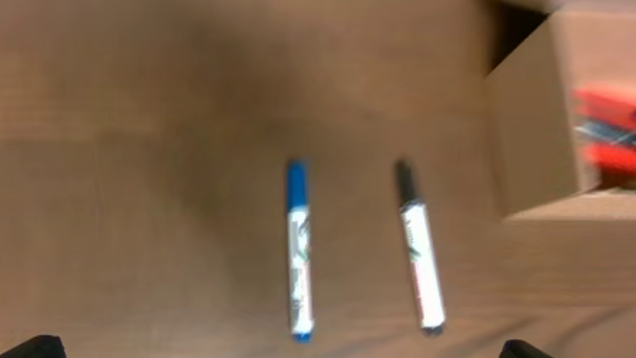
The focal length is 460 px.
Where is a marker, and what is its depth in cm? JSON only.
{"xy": [413, 215], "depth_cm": 37.8}
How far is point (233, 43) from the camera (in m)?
0.406
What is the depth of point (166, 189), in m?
0.376
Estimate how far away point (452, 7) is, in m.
0.427
